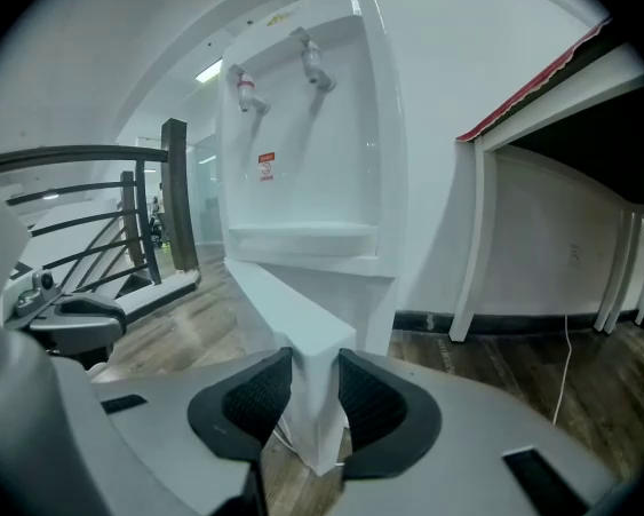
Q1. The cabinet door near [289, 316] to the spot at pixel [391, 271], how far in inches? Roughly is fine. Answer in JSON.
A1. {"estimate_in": 5}

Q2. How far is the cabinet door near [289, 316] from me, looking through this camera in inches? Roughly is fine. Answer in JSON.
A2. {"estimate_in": 5}

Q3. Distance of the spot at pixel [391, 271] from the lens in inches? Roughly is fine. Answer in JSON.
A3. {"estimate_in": 7}

